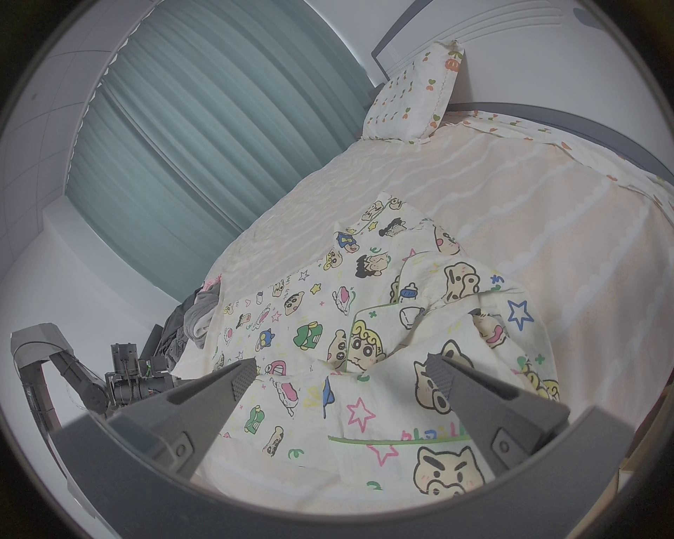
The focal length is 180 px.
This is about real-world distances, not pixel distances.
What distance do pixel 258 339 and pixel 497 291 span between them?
379mm

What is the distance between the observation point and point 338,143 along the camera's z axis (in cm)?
129.8

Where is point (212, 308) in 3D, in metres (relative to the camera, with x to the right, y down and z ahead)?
(-0.466, 0.145, 0.593)

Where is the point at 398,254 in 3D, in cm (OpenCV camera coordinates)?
(7.8, -2.0, 21.9)

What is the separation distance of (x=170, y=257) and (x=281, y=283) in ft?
7.020

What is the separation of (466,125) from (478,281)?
0.525m

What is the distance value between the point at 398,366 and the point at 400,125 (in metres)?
0.696

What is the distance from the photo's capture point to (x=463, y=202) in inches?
9.11

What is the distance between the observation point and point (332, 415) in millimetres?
129

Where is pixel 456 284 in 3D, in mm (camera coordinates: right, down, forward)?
(112, 13, 151)

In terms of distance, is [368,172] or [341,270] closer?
[341,270]

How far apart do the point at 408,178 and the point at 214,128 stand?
1600 millimetres

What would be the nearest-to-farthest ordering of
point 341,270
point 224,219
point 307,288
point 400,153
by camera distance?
point 341,270, point 307,288, point 400,153, point 224,219

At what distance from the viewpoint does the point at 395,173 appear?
1.344 ft

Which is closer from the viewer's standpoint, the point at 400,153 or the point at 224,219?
the point at 400,153

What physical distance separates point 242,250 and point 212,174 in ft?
3.072

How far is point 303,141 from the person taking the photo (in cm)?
123.4

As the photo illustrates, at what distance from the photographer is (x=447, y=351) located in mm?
93

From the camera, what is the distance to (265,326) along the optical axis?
33.7 centimetres

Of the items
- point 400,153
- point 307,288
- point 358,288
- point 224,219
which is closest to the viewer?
point 358,288

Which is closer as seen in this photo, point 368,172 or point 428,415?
point 428,415

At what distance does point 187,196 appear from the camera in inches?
51.42

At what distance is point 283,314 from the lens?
326mm
